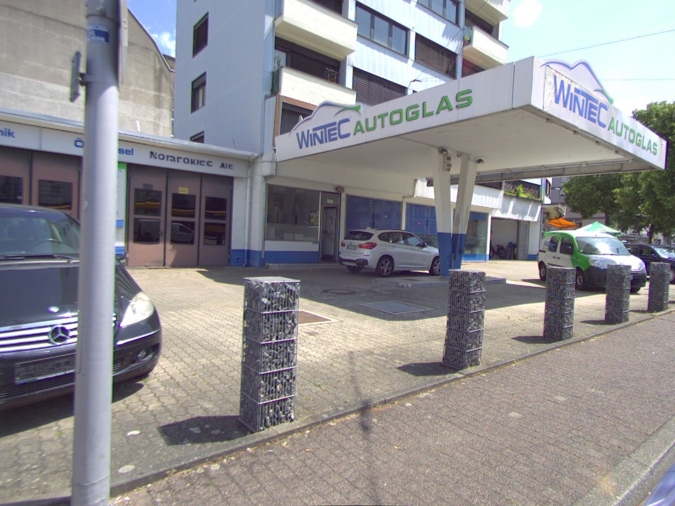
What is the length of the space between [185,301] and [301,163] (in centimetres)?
862

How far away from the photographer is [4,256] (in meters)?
3.46

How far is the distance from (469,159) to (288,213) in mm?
10109

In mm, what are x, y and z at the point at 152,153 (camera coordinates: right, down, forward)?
(-5833, -3015, 13460)

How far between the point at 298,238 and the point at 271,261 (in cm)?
147

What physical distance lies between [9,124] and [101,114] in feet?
40.2

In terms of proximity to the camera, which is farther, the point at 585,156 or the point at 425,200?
the point at 425,200

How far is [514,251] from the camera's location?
29254 millimetres

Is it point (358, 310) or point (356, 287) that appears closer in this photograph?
point (358, 310)

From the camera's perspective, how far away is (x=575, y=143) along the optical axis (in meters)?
11.2

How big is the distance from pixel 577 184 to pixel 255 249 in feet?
150

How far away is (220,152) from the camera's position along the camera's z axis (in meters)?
14.3

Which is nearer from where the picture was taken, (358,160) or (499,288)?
(499,288)

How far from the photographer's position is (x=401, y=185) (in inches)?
733

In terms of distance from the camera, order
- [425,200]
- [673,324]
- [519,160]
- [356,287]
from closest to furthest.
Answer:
[673,324] → [356,287] → [519,160] → [425,200]

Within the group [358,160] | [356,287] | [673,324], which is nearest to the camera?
[673,324]

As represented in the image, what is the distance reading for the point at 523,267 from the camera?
20659 mm

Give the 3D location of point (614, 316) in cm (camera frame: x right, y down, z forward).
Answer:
(501, 111, 735)

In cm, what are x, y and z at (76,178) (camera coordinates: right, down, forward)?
(-757, -209, 1252)

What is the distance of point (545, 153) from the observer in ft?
41.4

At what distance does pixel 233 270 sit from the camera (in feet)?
46.7

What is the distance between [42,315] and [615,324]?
762 centimetres

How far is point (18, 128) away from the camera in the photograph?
37.6 feet
